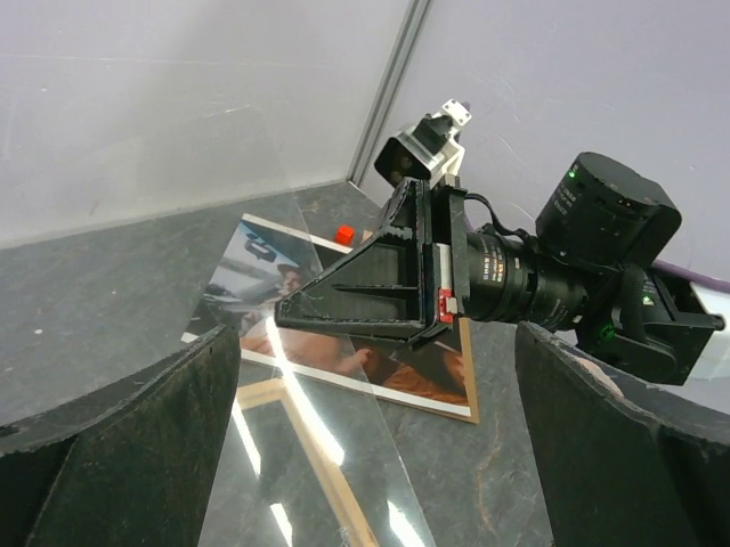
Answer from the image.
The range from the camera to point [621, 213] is 27.1 cm.
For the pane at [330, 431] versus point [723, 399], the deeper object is point [723, 399].
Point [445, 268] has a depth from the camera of 27.9 cm.
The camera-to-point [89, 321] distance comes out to 60.4 cm.
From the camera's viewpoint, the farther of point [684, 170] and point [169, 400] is point [684, 170].
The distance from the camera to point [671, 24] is 62.4 cm.
